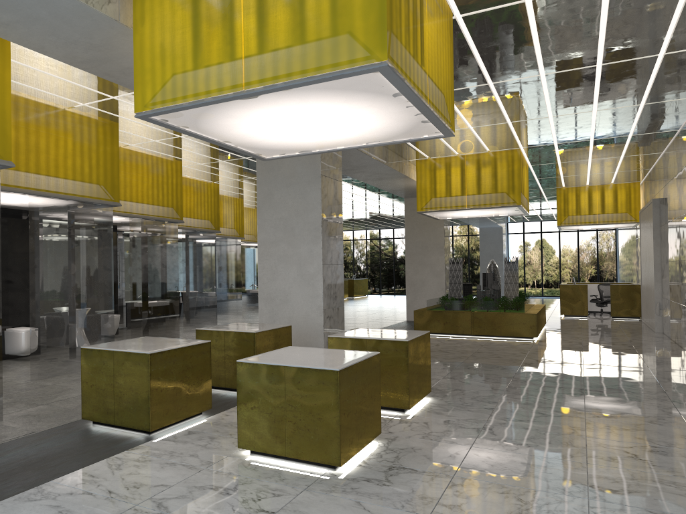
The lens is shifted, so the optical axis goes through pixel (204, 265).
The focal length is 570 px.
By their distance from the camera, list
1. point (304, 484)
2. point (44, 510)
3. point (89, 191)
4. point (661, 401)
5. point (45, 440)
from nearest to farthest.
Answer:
point (44, 510), point (304, 484), point (45, 440), point (661, 401), point (89, 191)

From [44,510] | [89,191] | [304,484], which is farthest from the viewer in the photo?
[89,191]

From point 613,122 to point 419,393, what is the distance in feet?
33.9

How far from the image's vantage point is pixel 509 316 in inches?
706

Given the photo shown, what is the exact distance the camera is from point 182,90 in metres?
6.60

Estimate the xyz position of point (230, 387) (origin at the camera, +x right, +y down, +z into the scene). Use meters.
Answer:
(0.48, 2.21, 10.40)

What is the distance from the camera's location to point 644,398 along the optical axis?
9678mm

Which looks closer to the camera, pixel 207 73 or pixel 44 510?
pixel 44 510

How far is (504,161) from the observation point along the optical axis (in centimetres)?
1772

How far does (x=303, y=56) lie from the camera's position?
227 inches

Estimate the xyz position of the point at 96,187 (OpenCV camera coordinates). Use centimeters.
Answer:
(-250, -182, 1333)

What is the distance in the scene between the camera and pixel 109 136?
1373 centimetres

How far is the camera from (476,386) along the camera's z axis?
1082 centimetres

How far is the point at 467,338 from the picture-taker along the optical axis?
18.4 meters

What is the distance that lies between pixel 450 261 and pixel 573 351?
634 cm

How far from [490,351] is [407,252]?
10.1 metres

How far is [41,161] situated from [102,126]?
2.19m

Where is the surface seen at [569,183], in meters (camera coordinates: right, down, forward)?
(15.78, -3.57, 24.65)

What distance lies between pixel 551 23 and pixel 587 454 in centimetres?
618

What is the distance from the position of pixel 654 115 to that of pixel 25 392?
1580cm

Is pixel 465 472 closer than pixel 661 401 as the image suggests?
Yes

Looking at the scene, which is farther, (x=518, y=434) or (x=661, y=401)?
(x=661, y=401)

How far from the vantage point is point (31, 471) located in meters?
6.43
